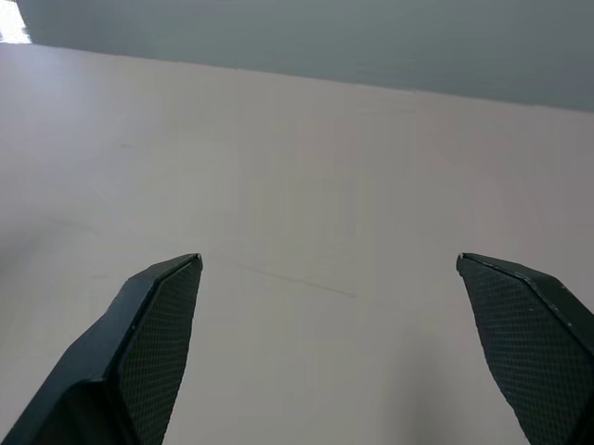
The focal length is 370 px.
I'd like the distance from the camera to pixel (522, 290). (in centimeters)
7.4 centimeters
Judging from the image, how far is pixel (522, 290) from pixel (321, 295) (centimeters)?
17.0 centimeters
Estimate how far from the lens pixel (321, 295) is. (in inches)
9.4 inches
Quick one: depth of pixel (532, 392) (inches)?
2.8 inches
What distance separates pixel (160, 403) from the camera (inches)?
2.8 inches
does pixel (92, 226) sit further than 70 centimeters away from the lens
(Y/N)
N
